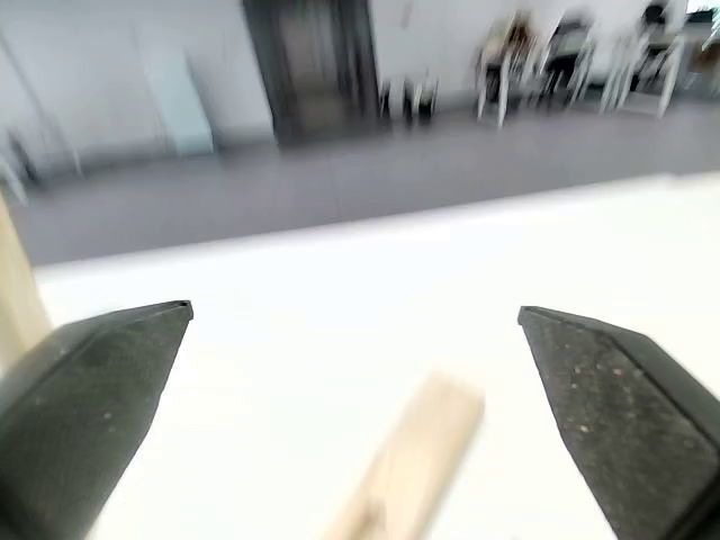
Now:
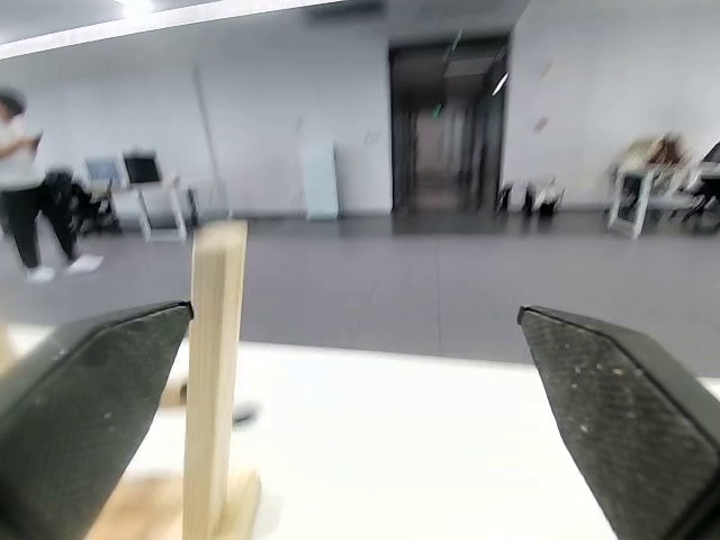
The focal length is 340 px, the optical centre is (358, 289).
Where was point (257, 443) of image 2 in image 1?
hidden
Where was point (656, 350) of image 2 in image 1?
on the gripper
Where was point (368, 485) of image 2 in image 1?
[245, 341]
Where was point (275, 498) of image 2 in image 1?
hidden
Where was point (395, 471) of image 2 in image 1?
[271, 325]
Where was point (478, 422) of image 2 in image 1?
[348, 271]
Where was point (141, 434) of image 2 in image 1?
on the gripper
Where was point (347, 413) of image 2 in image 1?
[221, 295]
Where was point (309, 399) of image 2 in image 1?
[180, 294]
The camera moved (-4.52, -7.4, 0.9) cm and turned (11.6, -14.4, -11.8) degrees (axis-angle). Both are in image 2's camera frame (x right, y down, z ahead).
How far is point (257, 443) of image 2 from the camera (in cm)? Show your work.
Same point in image 1: hidden, so can't triangulate
Depth ≈ 33.9 cm
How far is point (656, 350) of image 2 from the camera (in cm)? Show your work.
Same point in image 1: it moves with the camera, so can't triangulate
Depth ≈ 6.2 cm
